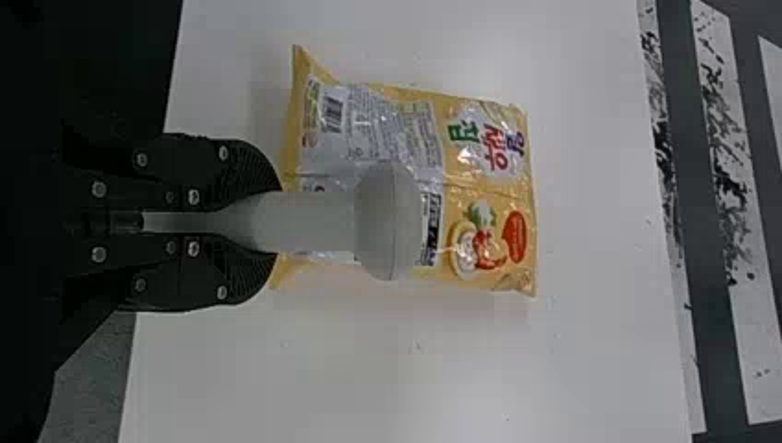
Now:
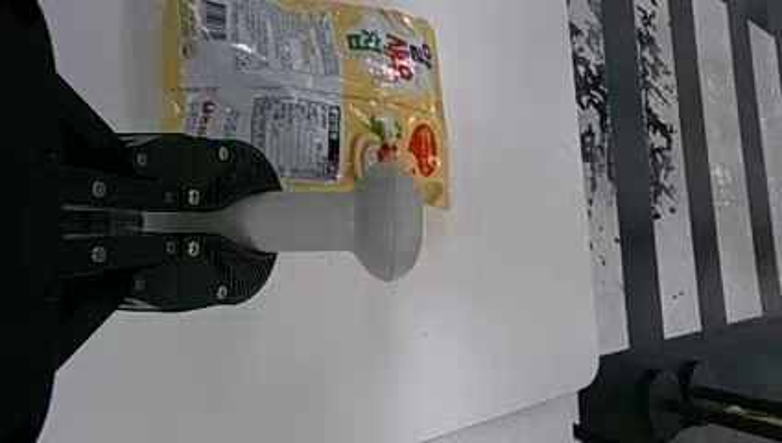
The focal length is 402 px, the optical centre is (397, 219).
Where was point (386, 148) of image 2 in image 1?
[481, 235]
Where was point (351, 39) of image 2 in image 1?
[452, 130]
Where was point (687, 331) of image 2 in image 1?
[776, 417]
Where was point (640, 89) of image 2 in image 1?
[708, 146]
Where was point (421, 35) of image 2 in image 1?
[515, 125]
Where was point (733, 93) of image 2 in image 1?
out of view
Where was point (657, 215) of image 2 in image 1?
[733, 280]
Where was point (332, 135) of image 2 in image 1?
[432, 223]
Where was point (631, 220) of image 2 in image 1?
[703, 284]
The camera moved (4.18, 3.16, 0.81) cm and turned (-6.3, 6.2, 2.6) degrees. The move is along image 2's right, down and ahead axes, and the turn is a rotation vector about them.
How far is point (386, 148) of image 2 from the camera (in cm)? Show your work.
Same point in image 1: (481, 235)
Lens distortion: small
Without the rotation = (481, 235) rotated by (6.3, -6.2, -2.6) degrees = (436, 188)
Parallax in x = 436 - 386 = 50 px
Pixels from centre = 436 - 397 = 39 px
Depth = (focal length × move right - pixels from centre × move ahead) / parallax = (402 × 4.18 - 39 × 0.81) / 50 = (1680.36 - 31.59) / 50 = 1648.77 / 50 = 33.0 cm
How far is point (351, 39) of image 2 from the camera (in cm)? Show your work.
Same point in image 1: (452, 130)
Lens distortion: small
Without the rotation = (452, 130) rotated by (6.3, -6.2, -2.6) degrees = (404, 82)
Parallax in x = 404 - 351 = 53 px
Pixels from centre = 404 - 397 = 7 px
Depth = (focal length × move right - pixels from centre × move ahead) / parallax = (402 × 4.18 - 7 × 0.81) / 53 = (1680.36 - 5.67) / 53 = 1674.69 / 53 = 31.6 cm
